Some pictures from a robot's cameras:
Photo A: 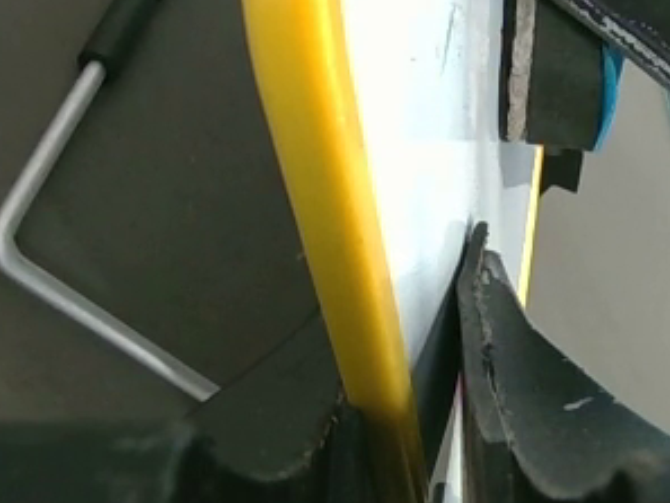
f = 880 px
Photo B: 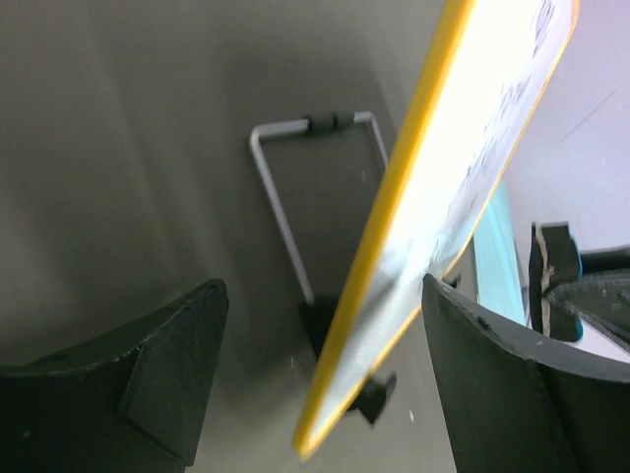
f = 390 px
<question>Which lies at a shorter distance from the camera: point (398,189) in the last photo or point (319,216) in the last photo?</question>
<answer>Point (398,189) in the last photo.</answer>
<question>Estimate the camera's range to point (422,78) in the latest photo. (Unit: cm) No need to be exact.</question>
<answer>9 centimeters.</answer>
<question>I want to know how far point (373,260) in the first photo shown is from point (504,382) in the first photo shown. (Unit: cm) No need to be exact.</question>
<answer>2 centimeters.</answer>
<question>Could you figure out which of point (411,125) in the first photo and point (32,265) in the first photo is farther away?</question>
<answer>Point (32,265) in the first photo.</answer>
